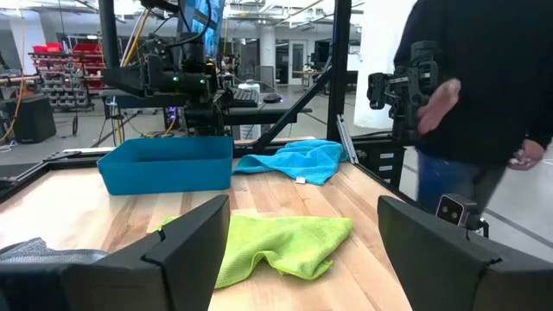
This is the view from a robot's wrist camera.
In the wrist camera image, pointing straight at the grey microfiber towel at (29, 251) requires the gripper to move down.
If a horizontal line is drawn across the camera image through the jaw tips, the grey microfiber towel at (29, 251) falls below it.
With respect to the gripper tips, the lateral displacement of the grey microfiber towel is 0.31 metres to the left.
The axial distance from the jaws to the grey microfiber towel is 0.18 metres.
